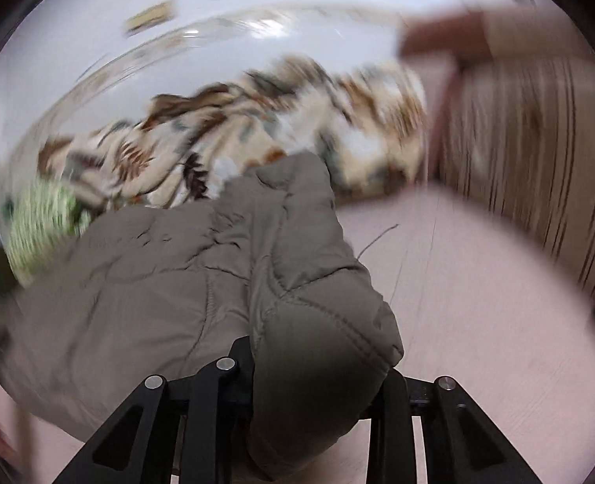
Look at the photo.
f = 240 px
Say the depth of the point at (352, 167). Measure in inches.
16.7 inches
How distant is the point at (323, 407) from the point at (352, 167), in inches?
16.5 inches
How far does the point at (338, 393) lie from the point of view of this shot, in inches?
2.3 inches
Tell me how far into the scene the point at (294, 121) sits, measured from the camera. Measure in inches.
17.4 inches
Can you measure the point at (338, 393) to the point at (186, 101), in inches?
25.5 inches
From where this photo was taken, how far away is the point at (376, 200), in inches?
19.0 inches
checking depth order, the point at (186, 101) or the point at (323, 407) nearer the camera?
the point at (323, 407)
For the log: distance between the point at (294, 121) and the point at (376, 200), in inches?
9.2 inches
